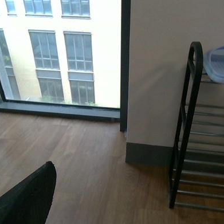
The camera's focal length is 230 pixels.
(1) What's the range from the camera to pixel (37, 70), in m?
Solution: About 1.388 m.
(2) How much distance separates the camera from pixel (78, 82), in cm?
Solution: About 136.9 cm.
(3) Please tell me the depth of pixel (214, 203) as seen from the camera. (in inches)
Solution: About 30.2 in.
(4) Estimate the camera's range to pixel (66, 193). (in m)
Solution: About 0.857 m.
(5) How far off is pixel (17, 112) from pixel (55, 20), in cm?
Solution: About 57.1 cm.
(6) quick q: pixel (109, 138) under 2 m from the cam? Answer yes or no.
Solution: Yes.
